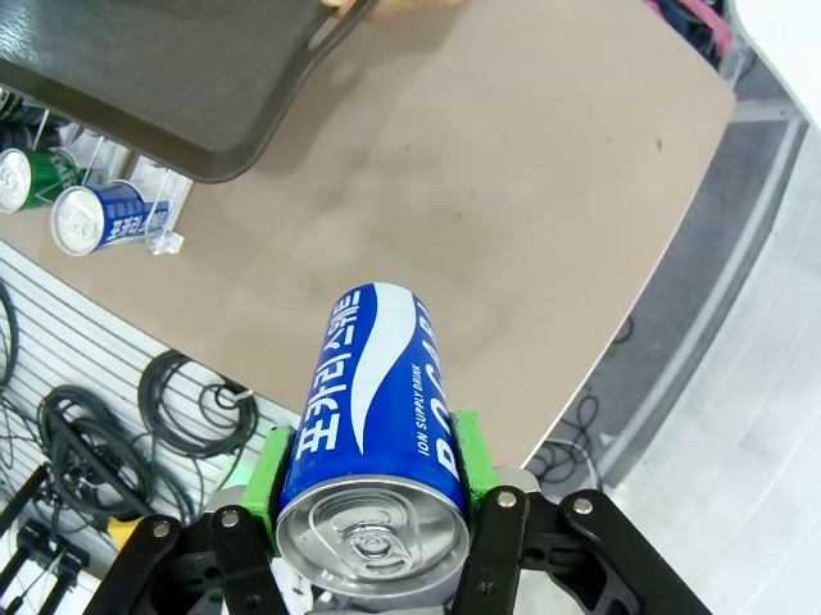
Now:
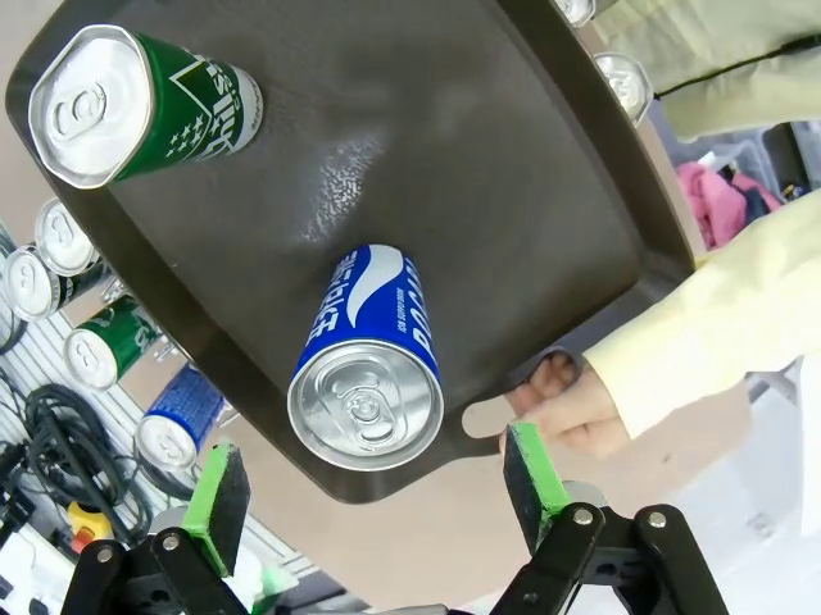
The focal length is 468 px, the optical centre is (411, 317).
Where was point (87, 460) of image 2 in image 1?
[107, 455]
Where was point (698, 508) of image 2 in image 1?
[778, 323]
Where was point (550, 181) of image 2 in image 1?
out of view
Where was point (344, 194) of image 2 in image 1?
out of view
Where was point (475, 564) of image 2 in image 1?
[522, 361]
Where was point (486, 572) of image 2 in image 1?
[542, 369]
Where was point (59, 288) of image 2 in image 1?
out of view
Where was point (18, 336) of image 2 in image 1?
[14, 357]
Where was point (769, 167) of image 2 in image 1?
out of view
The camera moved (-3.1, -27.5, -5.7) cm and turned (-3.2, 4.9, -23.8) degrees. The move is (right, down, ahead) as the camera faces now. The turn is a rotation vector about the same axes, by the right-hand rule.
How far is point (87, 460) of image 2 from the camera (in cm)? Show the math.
Match in image 1: (107, 455)
Lens distortion: too large to triangulate
Depth ≈ 62.2 cm
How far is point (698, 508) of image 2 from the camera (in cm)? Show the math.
Match in image 1: (778, 323)
Lens distortion: too large to triangulate
Depth ≈ 138.4 cm
